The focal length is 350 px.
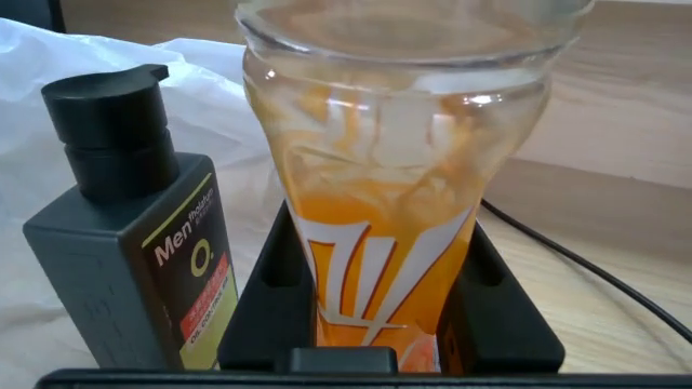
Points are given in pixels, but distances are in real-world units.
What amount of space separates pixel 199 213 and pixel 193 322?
0.145 feet

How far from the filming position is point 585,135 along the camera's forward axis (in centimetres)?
34.8

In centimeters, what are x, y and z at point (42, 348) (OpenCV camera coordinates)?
(-14.9, 7.7, 17.4)

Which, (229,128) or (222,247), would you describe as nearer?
(222,247)

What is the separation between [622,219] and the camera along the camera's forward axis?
29.1 cm

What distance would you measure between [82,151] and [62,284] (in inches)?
1.69

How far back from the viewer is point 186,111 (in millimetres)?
188

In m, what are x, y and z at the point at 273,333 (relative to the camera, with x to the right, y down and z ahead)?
(-0.014, 0.027, 0.068)

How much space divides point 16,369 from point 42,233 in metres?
0.113

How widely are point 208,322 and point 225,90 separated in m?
0.119

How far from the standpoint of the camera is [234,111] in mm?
201

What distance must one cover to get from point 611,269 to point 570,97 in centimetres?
17.5

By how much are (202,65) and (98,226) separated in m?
0.121

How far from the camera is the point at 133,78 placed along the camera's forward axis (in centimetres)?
11.0

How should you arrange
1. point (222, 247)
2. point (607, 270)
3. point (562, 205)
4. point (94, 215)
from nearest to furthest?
point (94, 215)
point (222, 247)
point (607, 270)
point (562, 205)

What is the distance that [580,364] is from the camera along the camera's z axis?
0.593 feet

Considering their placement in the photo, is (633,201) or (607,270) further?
(633,201)

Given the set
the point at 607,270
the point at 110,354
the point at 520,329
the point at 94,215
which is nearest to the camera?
the point at 520,329

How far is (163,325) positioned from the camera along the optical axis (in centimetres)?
12.3

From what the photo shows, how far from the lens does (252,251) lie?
0.750ft

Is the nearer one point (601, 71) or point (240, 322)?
point (240, 322)

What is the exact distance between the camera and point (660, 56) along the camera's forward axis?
29.9cm

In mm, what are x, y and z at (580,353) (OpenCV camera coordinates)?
(123, 85, 185)
